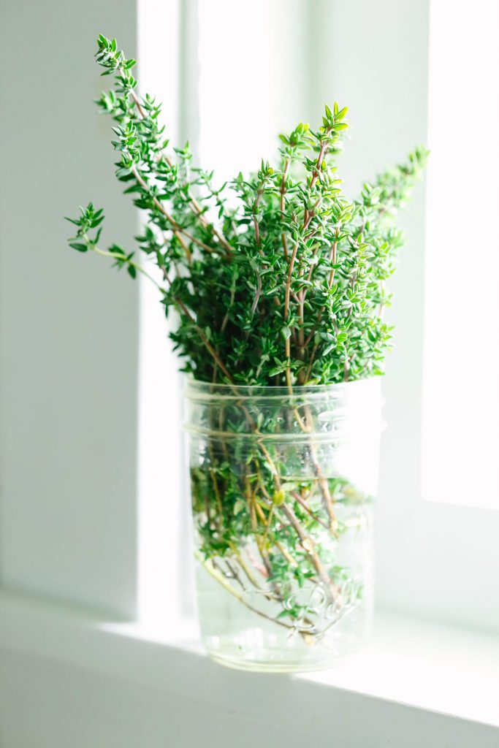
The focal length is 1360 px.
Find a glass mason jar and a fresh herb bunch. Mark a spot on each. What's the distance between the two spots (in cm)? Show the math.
Glass mason jar: at (283, 519), depth ≈ 55.6 cm
Fresh herb bunch: at (266, 328), depth ≈ 54.0 cm
Offset across the image ≈ 7.8 cm
Depth offset = 55.6 − 54.0 = 1.6 cm
Total distance = √(offset across the image² + depth offset²) = √(7.8² + 1.6²) = 8.0 cm
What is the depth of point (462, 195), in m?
0.65
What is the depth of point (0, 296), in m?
0.67
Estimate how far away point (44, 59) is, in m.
0.64
